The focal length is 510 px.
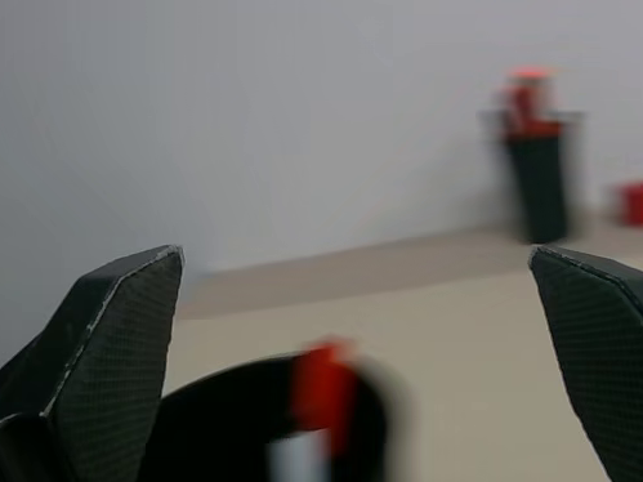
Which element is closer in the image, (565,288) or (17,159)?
(565,288)

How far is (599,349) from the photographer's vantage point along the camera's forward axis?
0.259 ft

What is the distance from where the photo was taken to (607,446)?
0.259 feet

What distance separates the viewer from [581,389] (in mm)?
87

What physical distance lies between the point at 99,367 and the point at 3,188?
0.903 m

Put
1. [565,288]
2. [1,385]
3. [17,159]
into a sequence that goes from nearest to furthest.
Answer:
[1,385], [565,288], [17,159]

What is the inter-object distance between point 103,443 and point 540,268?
8.3 centimetres

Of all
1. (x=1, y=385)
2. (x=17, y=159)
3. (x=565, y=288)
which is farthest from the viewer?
(x=17, y=159)

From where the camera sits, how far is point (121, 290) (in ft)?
0.238

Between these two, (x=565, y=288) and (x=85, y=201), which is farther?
(x=85, y=201)

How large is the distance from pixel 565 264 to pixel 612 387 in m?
0.022

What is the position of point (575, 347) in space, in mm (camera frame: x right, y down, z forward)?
(44, 18, 88)

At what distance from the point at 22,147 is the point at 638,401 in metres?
0.901

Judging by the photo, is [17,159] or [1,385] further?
[17,159]

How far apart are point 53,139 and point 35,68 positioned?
113mm

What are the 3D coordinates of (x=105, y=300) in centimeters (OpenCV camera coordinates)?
(-3.0, 0.8, 6.8)

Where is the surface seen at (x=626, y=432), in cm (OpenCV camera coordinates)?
(4.4, 2.7, 7.3)

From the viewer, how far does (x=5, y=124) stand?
2.560 feet

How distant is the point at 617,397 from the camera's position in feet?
0.245

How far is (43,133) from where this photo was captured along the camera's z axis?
0.774 meters

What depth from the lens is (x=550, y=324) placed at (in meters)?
0.098

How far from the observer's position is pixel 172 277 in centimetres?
9.8
